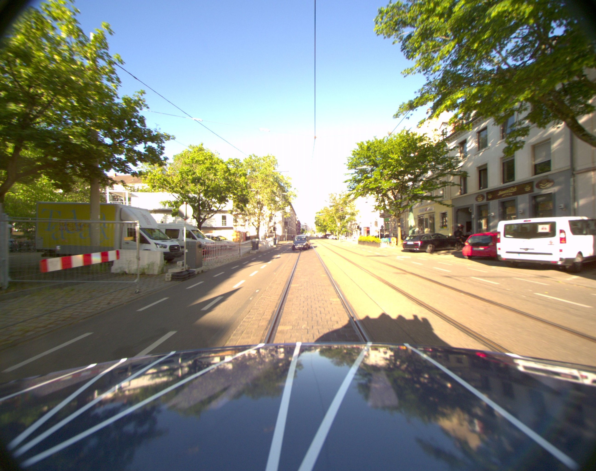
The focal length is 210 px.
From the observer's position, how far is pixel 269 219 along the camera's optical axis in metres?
58.2

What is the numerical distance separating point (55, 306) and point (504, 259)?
48.3ft

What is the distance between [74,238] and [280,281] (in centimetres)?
1182

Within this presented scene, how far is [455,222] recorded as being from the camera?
66.9 feet

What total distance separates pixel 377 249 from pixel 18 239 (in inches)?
950

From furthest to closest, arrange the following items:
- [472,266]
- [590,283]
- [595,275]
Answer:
[472,266], [595,275], [590,283]

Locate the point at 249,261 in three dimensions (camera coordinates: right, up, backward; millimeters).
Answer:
(-3489, -1624, -14627)

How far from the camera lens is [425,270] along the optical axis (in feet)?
31.6

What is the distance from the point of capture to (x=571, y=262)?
6959mm

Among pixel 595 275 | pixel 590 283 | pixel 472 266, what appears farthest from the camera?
pixel 472 266

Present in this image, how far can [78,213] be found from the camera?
1107cm

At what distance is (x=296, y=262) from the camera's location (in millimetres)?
12903

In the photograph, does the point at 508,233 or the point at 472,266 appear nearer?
the point at 508,233

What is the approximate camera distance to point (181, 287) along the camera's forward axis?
7445 mm

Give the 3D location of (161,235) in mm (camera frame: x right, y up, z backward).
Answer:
(-8402, 161, -12800)

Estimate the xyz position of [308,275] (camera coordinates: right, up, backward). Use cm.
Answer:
(41, -156, -874)

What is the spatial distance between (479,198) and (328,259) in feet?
46.5

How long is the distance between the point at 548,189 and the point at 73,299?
22.6m

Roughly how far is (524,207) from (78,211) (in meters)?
26.6

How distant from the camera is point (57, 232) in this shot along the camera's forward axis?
438 inches

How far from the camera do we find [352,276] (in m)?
8.27

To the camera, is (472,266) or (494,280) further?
(472,266)

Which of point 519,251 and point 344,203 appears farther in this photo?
point 344,203
